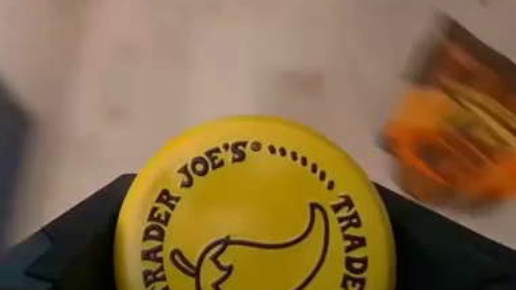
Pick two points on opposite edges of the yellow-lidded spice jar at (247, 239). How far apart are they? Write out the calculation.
Physical span ~ 4.7 cm
Opposite edges: (115, 239), (393, 239)
Span in the image = 393 - 115 = 278 px
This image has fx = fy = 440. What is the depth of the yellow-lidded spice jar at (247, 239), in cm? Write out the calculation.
Depth = focal length * physical span / span in the image = 440 * 4.7 / 278 = 7.4 cm
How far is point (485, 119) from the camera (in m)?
0.198
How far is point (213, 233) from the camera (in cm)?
7.3
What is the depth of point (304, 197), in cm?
7.4
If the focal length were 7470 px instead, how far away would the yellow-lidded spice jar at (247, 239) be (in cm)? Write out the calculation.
Depth = focal length * physical span / span in the image = 7470 * 4.7 / 278 = 126.3 cm
